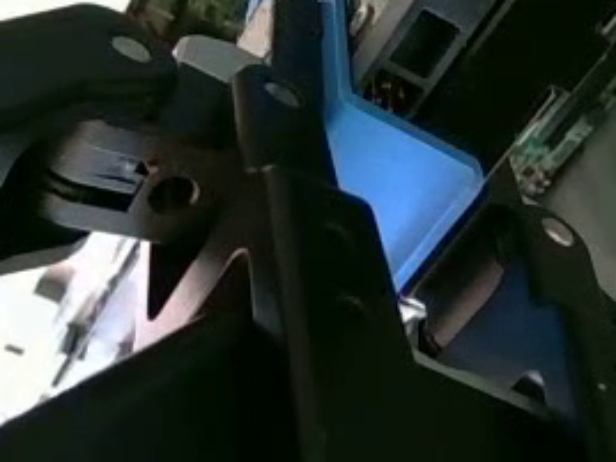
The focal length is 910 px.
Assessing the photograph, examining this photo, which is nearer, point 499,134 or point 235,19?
point 499,134

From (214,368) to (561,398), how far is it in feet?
0.121

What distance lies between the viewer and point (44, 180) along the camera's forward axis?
103 millimetres

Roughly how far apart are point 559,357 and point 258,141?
0.040 metres

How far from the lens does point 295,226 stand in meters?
0.088

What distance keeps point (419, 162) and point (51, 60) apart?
0.054m

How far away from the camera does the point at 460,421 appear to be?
0.284 feet

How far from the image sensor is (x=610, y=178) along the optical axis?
0.459 metres

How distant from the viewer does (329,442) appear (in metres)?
0.069

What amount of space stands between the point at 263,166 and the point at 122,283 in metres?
0.474

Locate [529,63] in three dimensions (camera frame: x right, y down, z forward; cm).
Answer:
(3.2, -2.4, 12.8)

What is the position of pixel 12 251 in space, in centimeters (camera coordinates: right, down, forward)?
(-3.4, 0.2, 10.5)

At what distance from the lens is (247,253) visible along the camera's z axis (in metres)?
0.091

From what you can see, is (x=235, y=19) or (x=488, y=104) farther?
(x=235, y=19)

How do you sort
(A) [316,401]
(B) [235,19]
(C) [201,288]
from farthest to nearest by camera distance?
1. (B) [235,19]
2. (C) [201,288]
3. (A) [316,401]

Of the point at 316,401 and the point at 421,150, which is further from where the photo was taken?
the point at 421,150

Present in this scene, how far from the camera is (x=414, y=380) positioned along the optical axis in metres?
0.080

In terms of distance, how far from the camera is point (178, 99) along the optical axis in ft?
0.360

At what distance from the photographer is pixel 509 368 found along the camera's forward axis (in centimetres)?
11.0

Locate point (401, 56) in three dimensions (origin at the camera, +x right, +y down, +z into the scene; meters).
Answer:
(0.014, -0.025, 0.131)

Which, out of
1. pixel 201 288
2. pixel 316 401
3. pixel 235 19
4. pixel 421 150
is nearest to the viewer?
pixel 316 401

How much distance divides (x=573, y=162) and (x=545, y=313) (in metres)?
0.415

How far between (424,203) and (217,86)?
0.036 metres
